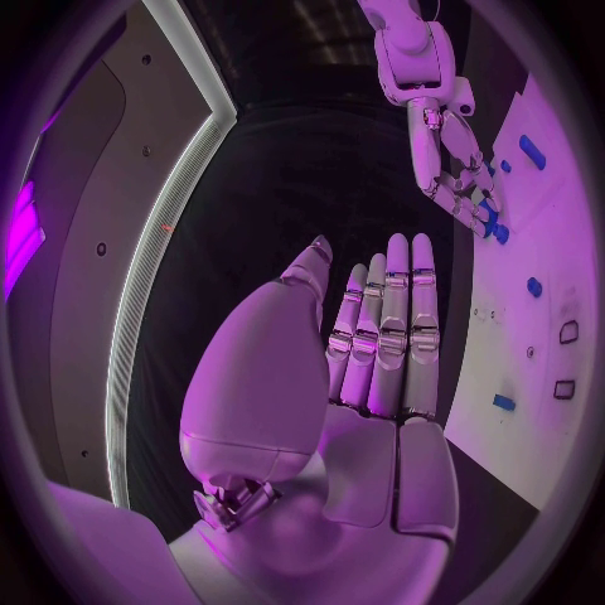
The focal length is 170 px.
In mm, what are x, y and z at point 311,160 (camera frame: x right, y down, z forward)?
(32, -580, 764)

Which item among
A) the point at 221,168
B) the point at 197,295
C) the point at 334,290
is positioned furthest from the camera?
the point at 221,168

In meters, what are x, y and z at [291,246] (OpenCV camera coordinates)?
(-0.056, -0.183, 0.680)

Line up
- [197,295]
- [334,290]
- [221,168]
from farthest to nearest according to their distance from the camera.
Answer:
1. [221,168]
2. [197,295]
3. [334,290]

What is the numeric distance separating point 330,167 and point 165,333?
1.130 m

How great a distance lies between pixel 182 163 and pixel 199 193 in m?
0.271

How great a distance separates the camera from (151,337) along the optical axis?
816 mm

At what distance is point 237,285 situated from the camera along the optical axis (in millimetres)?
709

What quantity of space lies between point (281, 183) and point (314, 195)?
197 millimetres

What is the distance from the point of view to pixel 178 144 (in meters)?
0.844

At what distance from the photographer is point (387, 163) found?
66.0cm

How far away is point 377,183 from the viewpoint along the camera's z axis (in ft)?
2.127

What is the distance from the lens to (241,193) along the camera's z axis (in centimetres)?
84.0

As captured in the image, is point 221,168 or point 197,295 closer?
point 197,295

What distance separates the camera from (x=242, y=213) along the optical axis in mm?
798

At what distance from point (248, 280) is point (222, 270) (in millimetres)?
169

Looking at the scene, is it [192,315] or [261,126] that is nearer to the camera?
[192,315]

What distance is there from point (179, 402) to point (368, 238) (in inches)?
41.31

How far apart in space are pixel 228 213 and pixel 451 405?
104.3 centimetres

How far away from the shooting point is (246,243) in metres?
0.745

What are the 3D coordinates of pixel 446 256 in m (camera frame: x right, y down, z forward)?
(0.543, -0.144, 0.522)

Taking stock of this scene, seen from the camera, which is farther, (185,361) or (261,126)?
(261,126)

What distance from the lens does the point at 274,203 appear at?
0.757 m
